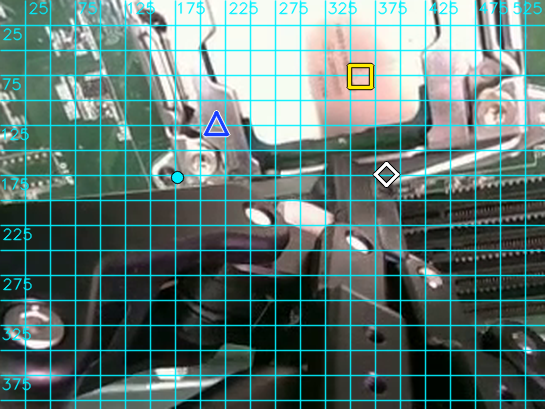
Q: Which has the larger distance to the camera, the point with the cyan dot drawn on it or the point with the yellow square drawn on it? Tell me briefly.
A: The point with the cyan dot drawn on it is the farther one.
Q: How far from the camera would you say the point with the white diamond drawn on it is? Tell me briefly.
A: 16.0 centimetres, roughly.
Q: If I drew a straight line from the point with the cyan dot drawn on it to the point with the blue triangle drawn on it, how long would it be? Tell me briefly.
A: About 2.4 centimetres.
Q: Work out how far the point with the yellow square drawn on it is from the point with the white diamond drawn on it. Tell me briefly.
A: About 2.6 centimetres, straight-line.
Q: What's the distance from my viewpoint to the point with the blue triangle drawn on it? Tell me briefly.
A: The point with the blue triangle drawn on it sits about 15.9 centimetres away.
